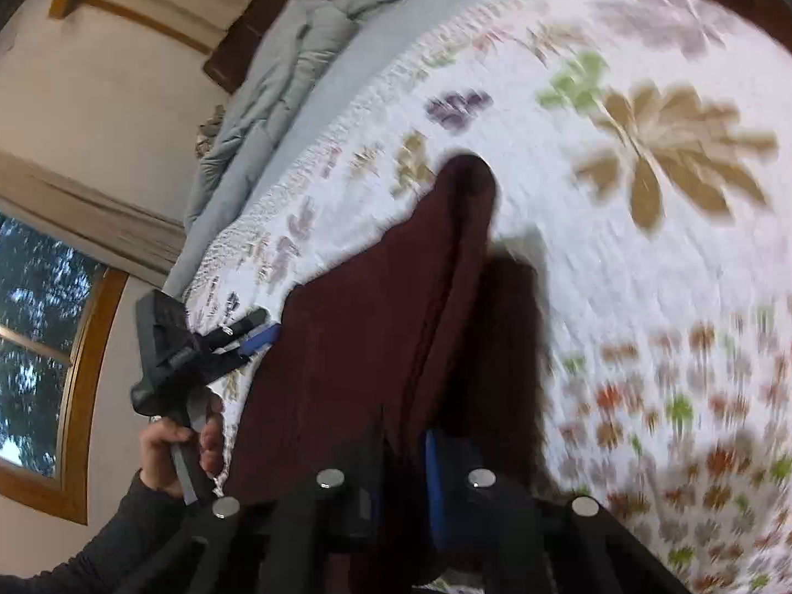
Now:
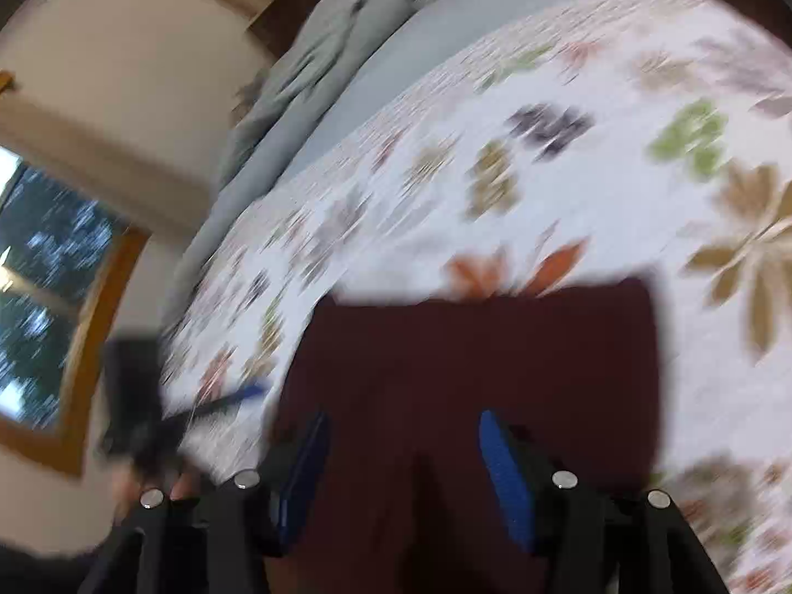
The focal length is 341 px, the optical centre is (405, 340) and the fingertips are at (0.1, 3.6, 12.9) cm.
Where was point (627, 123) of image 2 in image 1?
[526, 86]
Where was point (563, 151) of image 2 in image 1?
[472, 123]
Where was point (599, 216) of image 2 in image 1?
[501, 163]
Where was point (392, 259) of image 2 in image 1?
[340, 248]
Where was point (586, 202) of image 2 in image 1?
[490, 156]
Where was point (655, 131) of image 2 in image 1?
[548, 85]
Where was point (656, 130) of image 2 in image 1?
[549, 84]
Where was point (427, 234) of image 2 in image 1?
[366, 220]
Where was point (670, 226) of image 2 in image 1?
[560, 152]
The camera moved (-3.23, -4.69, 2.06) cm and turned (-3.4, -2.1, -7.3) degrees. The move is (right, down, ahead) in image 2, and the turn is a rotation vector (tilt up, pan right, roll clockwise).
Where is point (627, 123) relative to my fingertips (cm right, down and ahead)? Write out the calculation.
Match in image 1: (526, 86)
Lens distortion: too large to triangulate
Estimated depth ≈ 17.3 cm
Right of the camera ≈ 16.5 cm
Down from the camera ≈ -16.1 cm
From the fingertips = (right, down, depth) - fingertips = (16.5, -16.1, 17.3) - (0.1, 3.6, 12.9) = (16.4, -19.7, 4.4) cm
Between the fingers? no
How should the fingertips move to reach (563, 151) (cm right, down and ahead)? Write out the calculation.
Match in image 1: (472, 123)
Lens distortion: too large to triangulate
Estimated depth ≈ 21.3 cm
Right of the camera ≈ 12.3 cm
Down from the camera ≈ -14.7 cm
From the fingertips = (right, down, depth) - fingertips = (12.3, -14.7, 21.3) - (0.1, 3.6, 12.9) = (12.2, -18.3, 8.4) cm
Between the fingers? no
